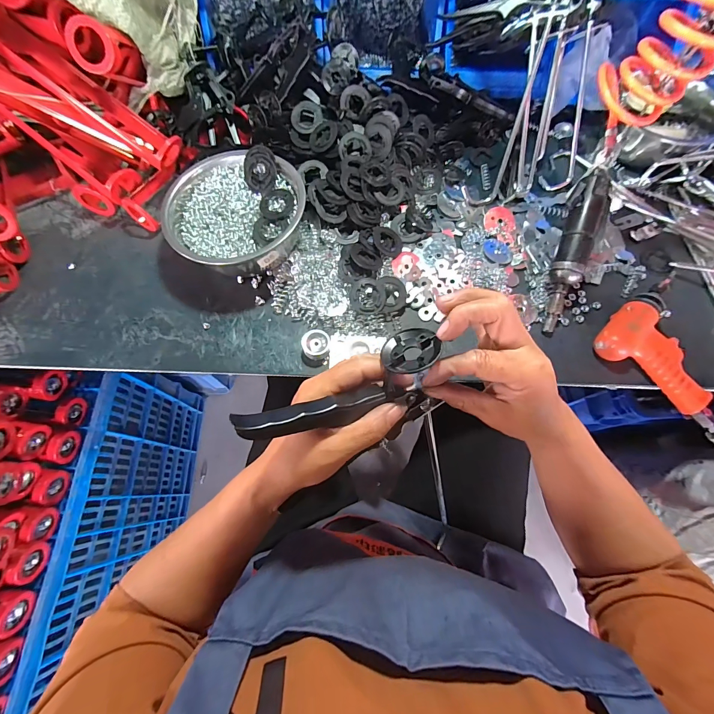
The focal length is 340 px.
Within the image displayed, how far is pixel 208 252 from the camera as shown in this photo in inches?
17.42

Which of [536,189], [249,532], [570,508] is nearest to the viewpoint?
[249,532]

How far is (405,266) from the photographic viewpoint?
481 mm

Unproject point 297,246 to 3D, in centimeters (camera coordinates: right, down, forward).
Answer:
(-8.8, -16.3, 49.3)

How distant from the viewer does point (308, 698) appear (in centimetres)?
19.3

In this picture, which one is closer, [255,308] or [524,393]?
[524,393]

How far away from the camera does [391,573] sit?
0.29 m

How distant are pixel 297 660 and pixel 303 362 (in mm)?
294

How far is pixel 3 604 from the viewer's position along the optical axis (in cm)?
45.3

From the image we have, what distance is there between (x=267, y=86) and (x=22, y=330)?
1.734 ft

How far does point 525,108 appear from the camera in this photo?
0.48m

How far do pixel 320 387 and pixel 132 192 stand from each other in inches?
18.83

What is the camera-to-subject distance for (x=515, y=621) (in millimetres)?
251

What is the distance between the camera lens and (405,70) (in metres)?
0.58

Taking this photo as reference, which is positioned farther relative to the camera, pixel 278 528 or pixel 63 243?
pixel 63 243

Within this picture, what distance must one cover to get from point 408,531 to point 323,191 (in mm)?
463

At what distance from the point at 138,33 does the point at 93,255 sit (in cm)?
29.8

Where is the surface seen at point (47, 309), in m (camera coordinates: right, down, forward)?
(-0.428, -0.065, 0.459)

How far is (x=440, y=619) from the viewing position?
249mm

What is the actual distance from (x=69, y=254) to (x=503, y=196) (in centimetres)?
67.5

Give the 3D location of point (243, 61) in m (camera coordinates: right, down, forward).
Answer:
(-0.187, -0.488, 0.551)

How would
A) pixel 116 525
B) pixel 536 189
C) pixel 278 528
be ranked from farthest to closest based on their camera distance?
pixel 116 525 → pixel 536 189 → pixel 278 528

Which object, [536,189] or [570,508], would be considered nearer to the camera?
[570,508]
